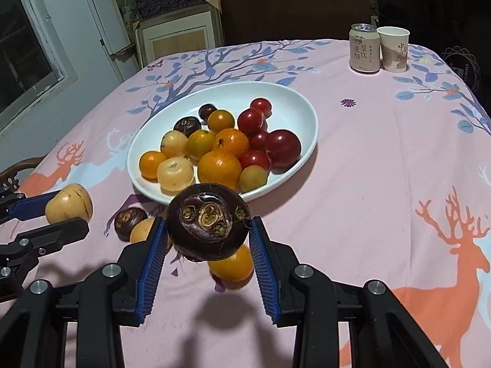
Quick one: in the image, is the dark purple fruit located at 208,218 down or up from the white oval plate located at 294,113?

Down

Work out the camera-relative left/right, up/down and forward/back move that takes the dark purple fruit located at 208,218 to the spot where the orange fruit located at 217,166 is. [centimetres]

Right by 0.9 cm, up by 2.1 cm, forward by 13.5 cm

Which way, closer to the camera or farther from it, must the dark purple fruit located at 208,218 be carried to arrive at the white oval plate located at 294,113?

Farther

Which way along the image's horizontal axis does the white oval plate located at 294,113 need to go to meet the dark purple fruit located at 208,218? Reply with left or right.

Left

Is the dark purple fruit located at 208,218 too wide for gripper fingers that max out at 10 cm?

No

